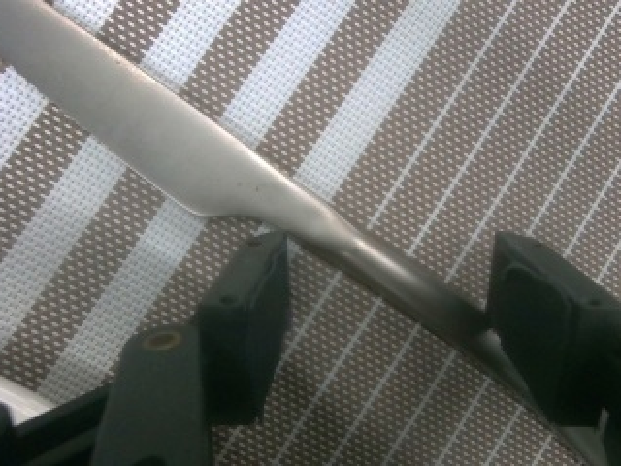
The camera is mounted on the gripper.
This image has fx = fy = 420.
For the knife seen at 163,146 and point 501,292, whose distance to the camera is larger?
The knife seen at 163,146.
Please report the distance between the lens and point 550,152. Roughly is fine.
12 cm.
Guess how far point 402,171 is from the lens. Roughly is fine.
12 cm.
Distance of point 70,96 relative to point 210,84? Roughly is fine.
3 cm.
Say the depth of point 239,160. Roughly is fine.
11 cm.
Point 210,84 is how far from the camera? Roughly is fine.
11 cm.
